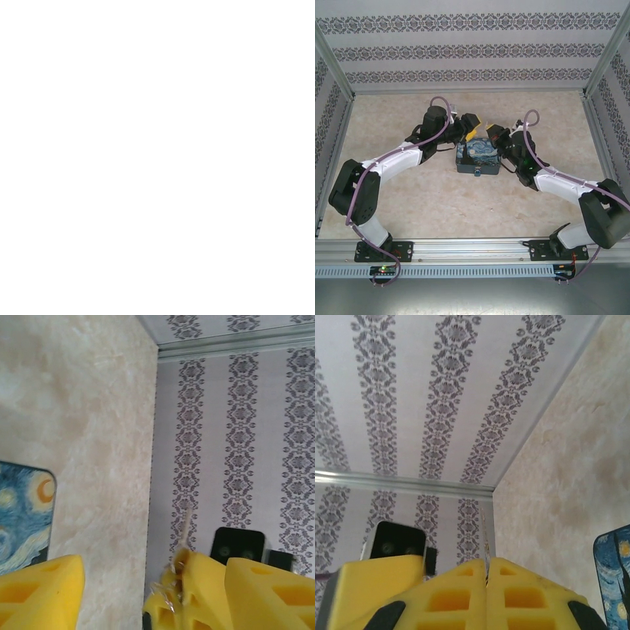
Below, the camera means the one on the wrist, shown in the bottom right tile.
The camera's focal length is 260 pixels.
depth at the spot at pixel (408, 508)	32.1 inches.
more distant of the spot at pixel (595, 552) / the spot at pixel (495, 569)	The spot at pixel (595, 552).
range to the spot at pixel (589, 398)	15.1 inches.
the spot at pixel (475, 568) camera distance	3.2 inches.
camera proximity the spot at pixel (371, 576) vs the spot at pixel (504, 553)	The spot at pixel (371, 576).
